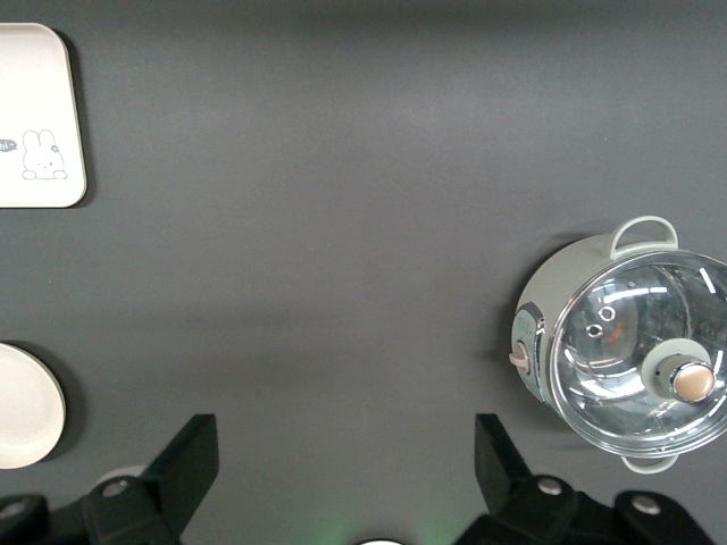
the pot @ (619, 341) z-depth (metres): 0.522
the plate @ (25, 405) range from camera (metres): 0.634
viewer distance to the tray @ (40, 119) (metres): 0.554
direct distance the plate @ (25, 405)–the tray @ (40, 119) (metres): 0.405
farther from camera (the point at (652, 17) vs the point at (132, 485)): point at (652, 17)
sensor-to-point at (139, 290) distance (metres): 0.604
